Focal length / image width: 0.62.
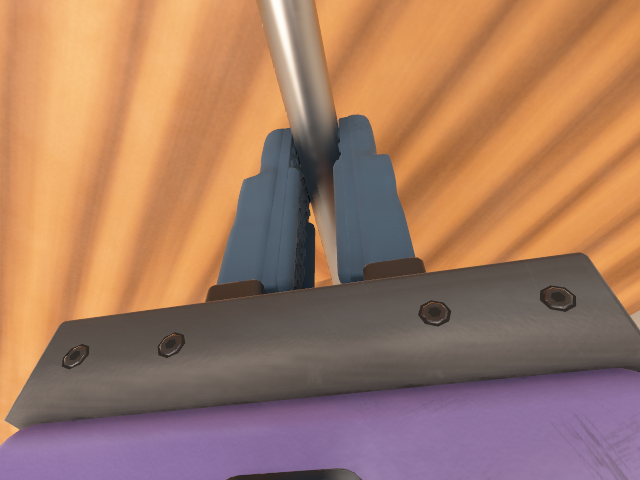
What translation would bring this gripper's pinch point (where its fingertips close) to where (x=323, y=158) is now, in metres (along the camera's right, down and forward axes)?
(0.000, 0.004, -0.016)

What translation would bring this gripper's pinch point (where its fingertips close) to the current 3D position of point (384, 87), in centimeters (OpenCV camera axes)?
(3.7, -5.8, 8.5)

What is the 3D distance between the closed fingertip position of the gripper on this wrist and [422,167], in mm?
141

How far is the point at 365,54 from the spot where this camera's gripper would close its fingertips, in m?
0.10

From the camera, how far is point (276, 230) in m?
0.10

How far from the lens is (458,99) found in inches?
9.47

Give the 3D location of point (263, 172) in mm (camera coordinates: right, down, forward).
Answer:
(-17, -20, 121)

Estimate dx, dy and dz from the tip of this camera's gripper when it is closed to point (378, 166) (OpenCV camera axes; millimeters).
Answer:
(15, 11, -39)

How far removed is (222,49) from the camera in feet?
0.72

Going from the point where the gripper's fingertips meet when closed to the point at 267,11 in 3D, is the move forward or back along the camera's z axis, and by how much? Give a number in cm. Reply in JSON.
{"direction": "back", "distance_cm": 4.5}

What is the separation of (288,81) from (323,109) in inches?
0.54

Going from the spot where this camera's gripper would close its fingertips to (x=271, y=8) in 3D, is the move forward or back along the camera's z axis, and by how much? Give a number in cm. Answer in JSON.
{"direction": "back", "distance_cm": 4.6}

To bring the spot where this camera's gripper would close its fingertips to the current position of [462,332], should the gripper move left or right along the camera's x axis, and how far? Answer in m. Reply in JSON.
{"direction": "right", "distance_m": 0.019}

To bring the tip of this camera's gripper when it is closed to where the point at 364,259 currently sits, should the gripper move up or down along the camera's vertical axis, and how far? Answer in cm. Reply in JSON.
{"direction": "down", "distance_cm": 3.6}

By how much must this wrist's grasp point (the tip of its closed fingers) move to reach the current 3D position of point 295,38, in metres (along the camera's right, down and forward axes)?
(-0.008, -0.023, -0.041)

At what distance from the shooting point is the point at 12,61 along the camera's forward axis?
0.738 ft

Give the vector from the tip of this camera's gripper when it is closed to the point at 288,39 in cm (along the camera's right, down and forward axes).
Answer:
(-1.0, -2.3, -4.1)

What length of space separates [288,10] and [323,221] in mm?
72

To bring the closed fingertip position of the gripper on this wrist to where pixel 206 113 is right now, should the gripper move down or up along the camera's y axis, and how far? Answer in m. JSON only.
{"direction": "up", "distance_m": 0.046}

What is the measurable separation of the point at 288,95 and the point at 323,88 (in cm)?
1.1
